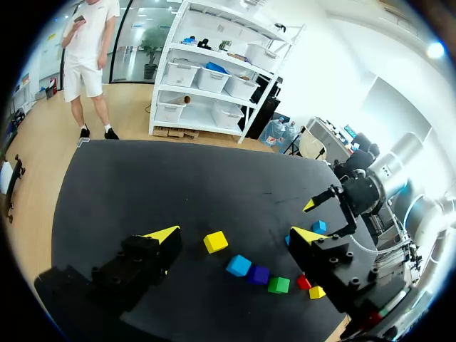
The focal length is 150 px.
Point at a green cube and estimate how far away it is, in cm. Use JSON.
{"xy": [279, 285], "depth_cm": 21.8}
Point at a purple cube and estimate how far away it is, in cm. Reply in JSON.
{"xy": [258, 273], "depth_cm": 22.4}
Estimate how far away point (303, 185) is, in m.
0.532
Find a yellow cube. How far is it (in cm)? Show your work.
Location: (216, 241)
Endpoints: (211, 233), (219, 250)
Apparent span = √((219 - 211)² + (250 - 233)²) = 19 px
Actual span ≈ 3.2 cm
Distance = focal length × actual span / apparent span = 150 × 3.2 / 19 = 25.3 cm
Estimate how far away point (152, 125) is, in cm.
135.3
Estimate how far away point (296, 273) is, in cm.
27.5
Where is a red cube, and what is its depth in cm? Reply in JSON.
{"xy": [303, 283], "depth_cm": 24.3}
